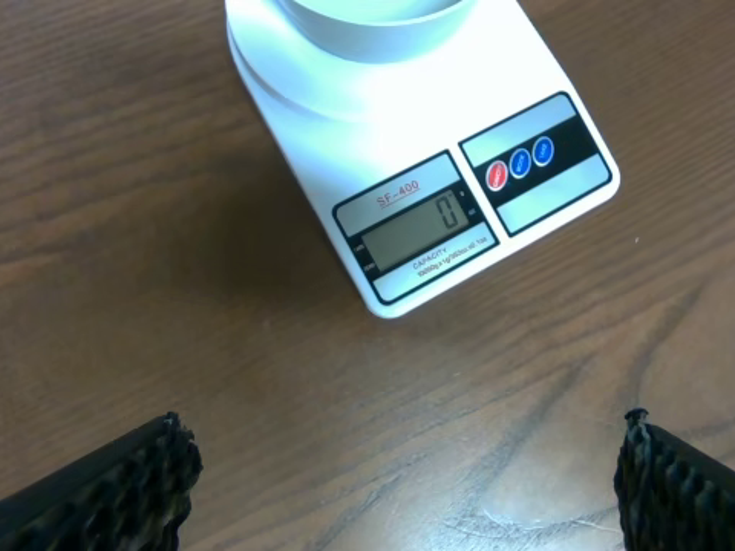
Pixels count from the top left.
is the display narrow enough for a gripper opening of 0.04 m?
Yes

Hey, how would you shift the display near (435, 219) so it ends up where the scale near (443, 146) is? Use the camera's left/right, up/down and forward/back. I need it in m. A rough figure will do.
Right: 0.00 m, then up: 0.04 m, then forward: 0.00 m

